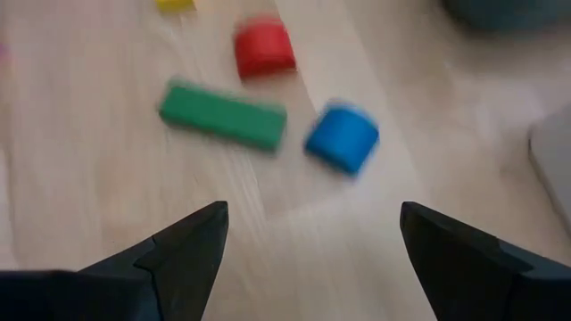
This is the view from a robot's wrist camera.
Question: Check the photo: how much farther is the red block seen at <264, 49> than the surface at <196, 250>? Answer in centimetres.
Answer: 9.4 cm.

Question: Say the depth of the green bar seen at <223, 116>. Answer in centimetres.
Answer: 16.7 cm.

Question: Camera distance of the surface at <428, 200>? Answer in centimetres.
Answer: 16.7 cm.

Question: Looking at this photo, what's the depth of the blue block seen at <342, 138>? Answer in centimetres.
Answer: 15.6 cm.

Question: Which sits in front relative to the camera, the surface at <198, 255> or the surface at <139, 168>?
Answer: The surface at <198, 255>.

